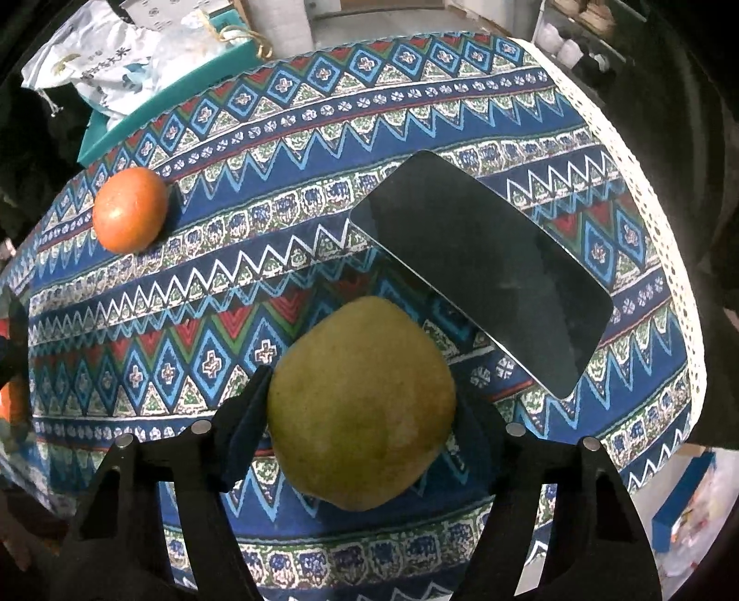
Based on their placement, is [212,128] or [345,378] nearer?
[345,378]

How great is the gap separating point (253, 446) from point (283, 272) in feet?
0.338

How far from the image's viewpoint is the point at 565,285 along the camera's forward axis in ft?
0.426

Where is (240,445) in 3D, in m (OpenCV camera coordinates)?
(-0.035, 0.044, 0.072)

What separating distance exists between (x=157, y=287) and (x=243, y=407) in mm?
142

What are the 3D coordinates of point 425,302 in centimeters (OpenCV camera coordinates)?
(3.6, 0.2, 14.7)

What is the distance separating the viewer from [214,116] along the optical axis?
18.4 cm

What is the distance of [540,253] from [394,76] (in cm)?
17.9

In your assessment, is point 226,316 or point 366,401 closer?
point 366,401

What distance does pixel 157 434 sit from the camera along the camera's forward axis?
13.7 centimetres

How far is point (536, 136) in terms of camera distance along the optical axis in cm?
15.7

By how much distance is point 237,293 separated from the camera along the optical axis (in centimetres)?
16.2

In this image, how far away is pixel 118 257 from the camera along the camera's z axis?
0.176m

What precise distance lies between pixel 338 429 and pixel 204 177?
205 millimetres

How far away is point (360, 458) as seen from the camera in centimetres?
7.1

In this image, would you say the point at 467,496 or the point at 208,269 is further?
the point at 208,269

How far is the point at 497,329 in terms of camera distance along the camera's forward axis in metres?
0.131
